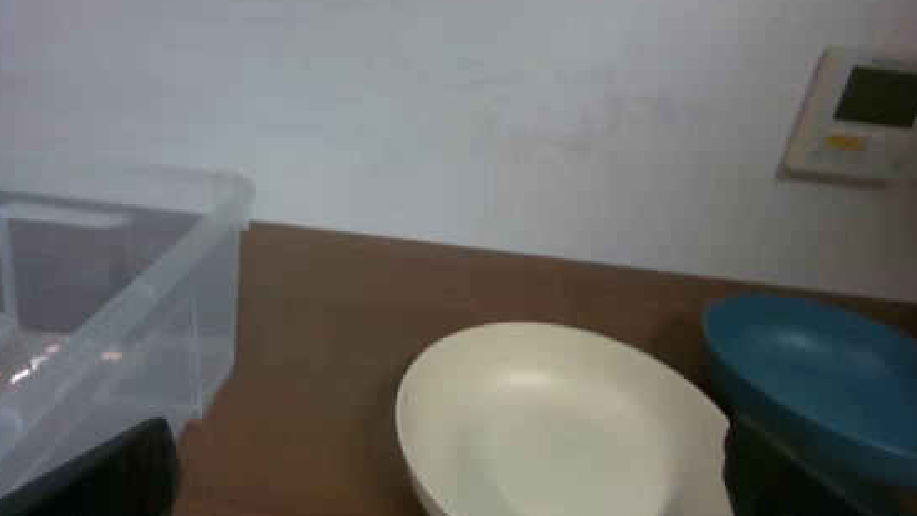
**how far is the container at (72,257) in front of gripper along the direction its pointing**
around 276 mm

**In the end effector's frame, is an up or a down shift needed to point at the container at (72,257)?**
down

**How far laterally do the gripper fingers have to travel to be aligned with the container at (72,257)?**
265 mm left

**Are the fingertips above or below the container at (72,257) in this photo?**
below

